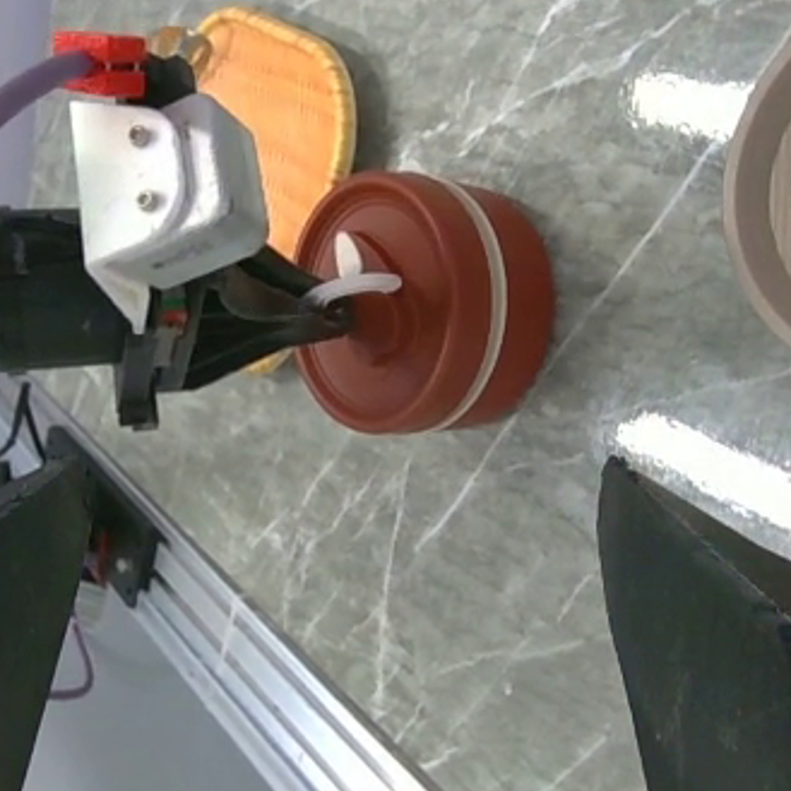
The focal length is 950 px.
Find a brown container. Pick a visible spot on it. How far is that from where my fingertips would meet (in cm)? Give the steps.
Where the fingertips would meet: at (338, 484), depth: about 14.9 cm
Brown container: at (441, 354), depth: about 38.0 cm
Forward = object depth - fingertip depth = 38.0 - 14.9 = 23.1 cm
Right of the fingertips: about 3.3 cm
Down from the fingertips: about -2.4 cm
Straight-line distance = sqrt(forward^2 + right^2 + down^2) = sqrt(23.1^2 + 3.3^2 + (-2.4)^2) = 23.5 cm
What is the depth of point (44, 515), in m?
0.13
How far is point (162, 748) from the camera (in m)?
0.69
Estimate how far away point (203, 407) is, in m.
0.65
